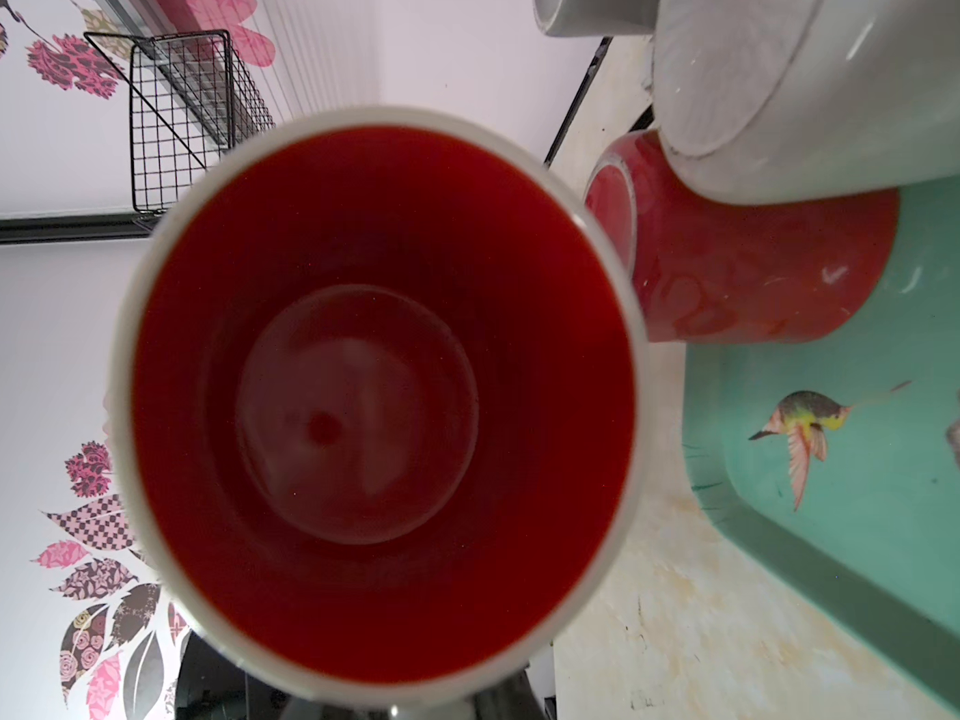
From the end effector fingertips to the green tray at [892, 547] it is eight inches.
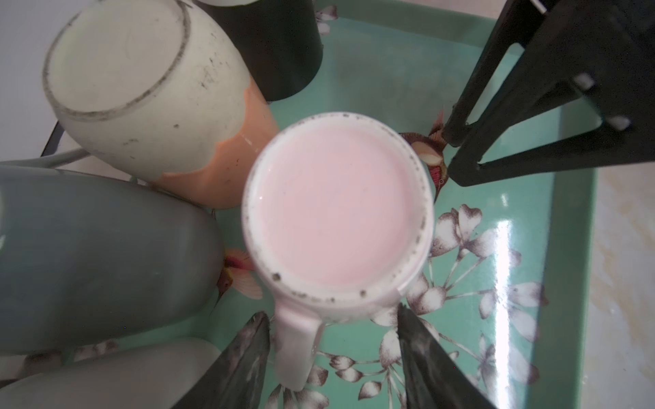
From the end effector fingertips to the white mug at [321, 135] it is three inches.
